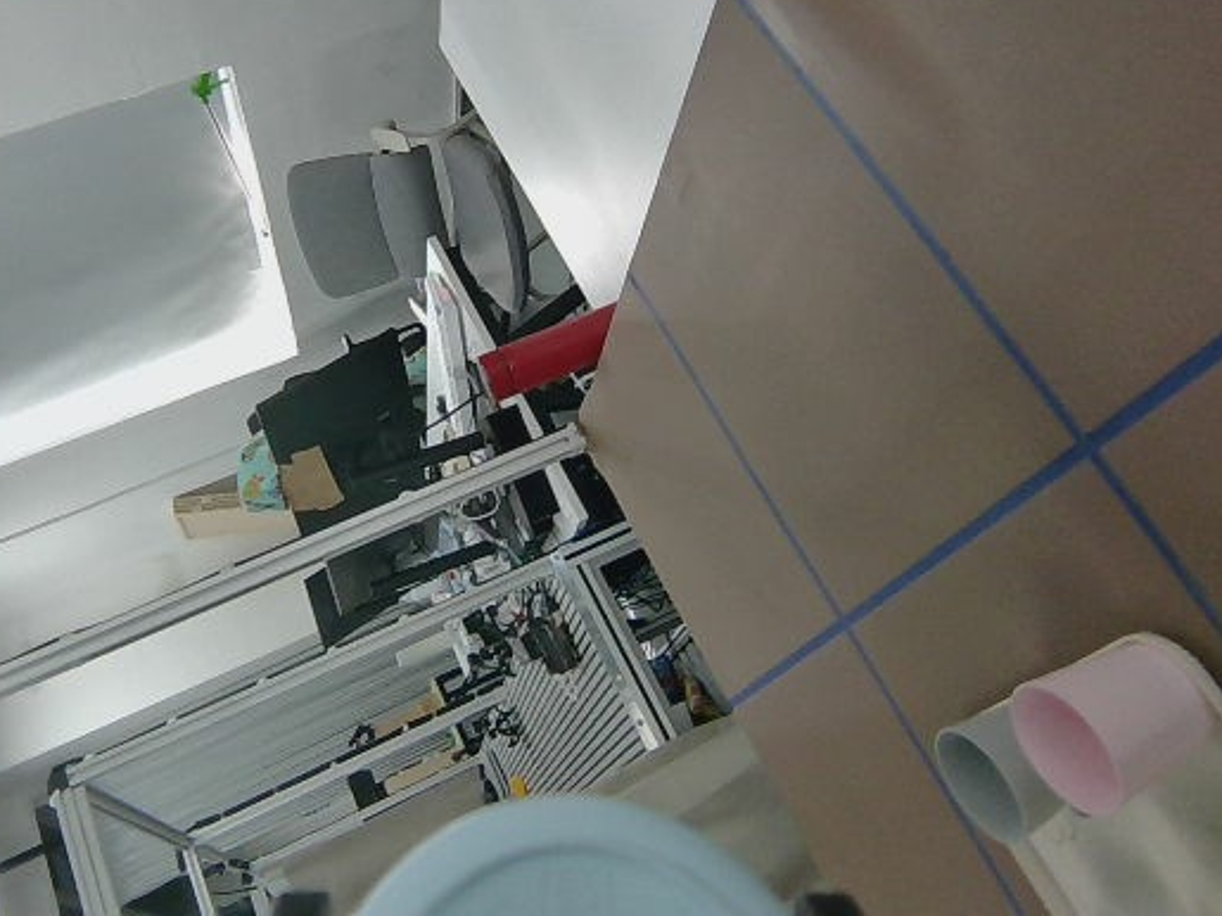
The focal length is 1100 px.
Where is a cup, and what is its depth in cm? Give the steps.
Location: (990, 774)
Edges: (966, 722), (1025, 836)
Apparent size = sqrt((1025 - 966)^2 + (836 - 722)^2) = 128 px
Physical size: about 8.1 cm
Depth = focal length * physical size / apparent size = 1100 * 8.1 / 128 = 69.6 cm
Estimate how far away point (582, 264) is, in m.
1.55
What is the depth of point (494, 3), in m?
1.50
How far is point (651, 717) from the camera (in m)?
1.87
